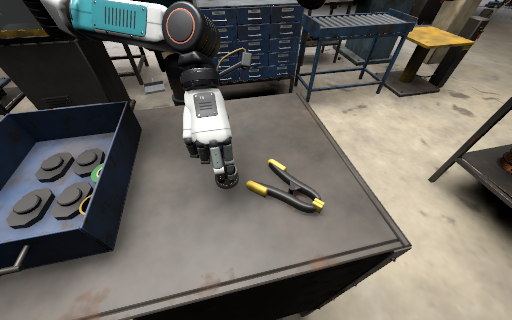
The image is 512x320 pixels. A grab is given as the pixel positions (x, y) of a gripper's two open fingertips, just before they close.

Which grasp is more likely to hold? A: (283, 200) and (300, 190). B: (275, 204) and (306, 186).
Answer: B

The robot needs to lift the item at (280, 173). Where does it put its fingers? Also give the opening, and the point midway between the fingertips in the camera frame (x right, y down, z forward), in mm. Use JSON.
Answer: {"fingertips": [[256, 205], [273, 181]], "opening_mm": 70, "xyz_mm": [20, 69, 431]}

